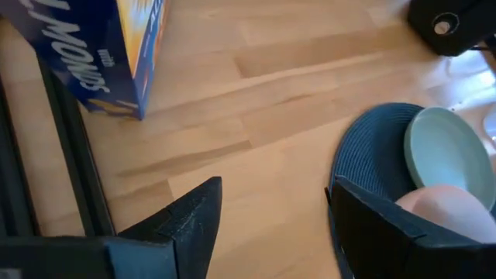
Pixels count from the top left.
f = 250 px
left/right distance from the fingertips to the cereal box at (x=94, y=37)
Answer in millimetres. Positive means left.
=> +97
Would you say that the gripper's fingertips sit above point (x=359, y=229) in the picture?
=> yes
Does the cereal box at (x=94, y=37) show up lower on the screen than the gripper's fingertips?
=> no
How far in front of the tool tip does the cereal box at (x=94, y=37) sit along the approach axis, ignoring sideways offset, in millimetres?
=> 52
